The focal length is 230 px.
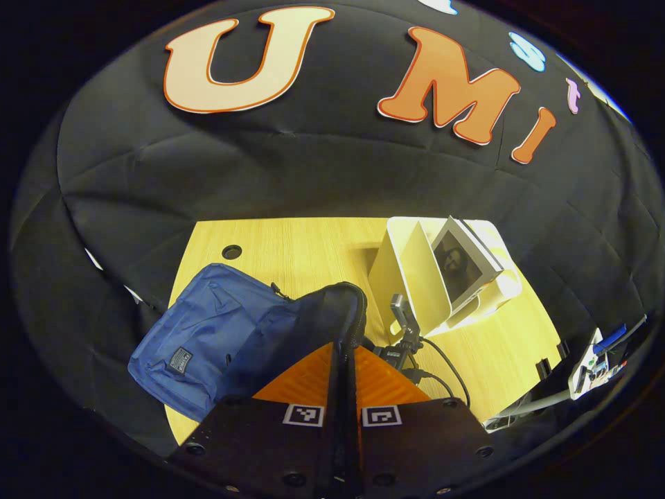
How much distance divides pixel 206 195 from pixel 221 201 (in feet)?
0.162

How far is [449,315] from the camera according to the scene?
0.352 meters

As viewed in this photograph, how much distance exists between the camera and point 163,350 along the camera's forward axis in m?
0.235

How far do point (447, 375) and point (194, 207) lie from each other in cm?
81.3

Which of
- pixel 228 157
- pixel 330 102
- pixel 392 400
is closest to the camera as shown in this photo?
pixel 392 400

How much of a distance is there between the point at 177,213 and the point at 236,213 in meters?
0.188

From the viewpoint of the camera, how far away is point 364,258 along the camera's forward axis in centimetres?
60.6

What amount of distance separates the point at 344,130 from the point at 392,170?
0.190 m

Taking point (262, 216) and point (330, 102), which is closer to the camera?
point (330, 102)

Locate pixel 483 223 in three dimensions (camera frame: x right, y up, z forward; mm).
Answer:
(402, 81, 487)

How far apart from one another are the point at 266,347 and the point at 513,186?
993 millimetres

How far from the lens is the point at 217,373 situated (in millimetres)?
250

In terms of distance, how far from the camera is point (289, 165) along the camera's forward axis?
0.492 m

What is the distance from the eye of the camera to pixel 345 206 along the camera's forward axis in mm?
657

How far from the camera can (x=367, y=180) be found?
57.1 cm

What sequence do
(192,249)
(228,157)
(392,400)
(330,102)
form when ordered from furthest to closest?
(192,249) > (228,157) > (330,102) > (392,400)

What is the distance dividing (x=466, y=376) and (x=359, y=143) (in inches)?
26.31

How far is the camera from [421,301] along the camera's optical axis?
0.447 m

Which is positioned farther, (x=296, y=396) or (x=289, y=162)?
(x=289, y=162)

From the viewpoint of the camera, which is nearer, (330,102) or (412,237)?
(330,102)

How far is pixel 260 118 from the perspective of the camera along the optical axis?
1.186 ft

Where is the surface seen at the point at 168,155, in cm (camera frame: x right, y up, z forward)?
(-38.5, 25.2, 36.8)

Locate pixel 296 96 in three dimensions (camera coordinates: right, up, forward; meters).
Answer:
(-0.071, 0.338, 0.330)
